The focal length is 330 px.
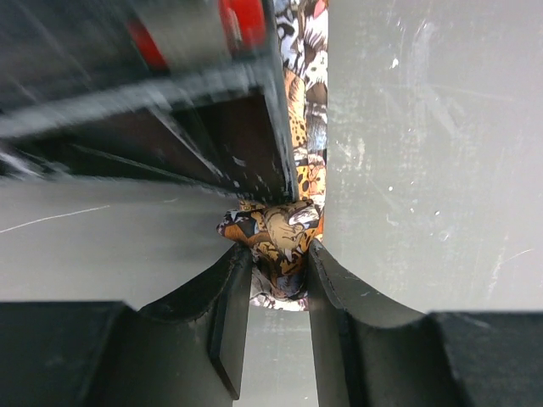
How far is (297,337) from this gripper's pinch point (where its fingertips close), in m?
0.056

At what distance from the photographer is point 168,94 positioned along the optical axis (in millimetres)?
60

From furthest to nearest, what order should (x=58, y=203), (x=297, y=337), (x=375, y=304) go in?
(x=297, y=337)
(x=58, y=203)
(x=375, y=304)

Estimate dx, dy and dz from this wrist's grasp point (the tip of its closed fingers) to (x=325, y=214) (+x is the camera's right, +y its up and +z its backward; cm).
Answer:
(2.2, 1.4, -0.7)

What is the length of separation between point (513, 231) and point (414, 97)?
0.276 ft

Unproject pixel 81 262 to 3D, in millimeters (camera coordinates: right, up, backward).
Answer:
(-93, -28, -158)

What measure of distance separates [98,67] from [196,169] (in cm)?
4.4

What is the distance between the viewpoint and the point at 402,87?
0.142m

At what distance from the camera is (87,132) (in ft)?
0.262

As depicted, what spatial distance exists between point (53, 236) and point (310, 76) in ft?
0.452

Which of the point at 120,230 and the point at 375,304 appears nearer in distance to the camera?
the point at 375,304

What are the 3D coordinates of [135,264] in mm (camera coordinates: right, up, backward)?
(-68, -29, -159)

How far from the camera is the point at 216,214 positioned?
15.4 cm

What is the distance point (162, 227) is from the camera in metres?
0.155

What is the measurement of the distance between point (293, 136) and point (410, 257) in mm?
85

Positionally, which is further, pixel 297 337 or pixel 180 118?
pixel 297 337

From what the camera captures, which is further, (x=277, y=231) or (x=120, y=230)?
(x=120, y=230)

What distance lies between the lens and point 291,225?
130 millimetres

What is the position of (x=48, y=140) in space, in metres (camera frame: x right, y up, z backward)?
(-0.054, 0.015, -0.077)

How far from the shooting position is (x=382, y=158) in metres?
0.150

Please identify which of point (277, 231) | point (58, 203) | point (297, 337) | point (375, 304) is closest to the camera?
point (375, 304)

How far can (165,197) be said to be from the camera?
15.1cm

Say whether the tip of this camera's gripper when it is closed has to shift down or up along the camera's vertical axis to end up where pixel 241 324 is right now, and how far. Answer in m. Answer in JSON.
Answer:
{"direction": "down", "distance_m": 0.019}

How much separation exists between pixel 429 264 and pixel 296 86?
108mm

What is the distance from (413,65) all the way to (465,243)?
3.49 inches

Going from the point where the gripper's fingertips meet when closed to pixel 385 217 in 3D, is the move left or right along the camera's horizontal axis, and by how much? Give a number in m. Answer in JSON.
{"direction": "right", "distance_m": 0.051}

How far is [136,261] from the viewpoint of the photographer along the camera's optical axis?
15.9cm
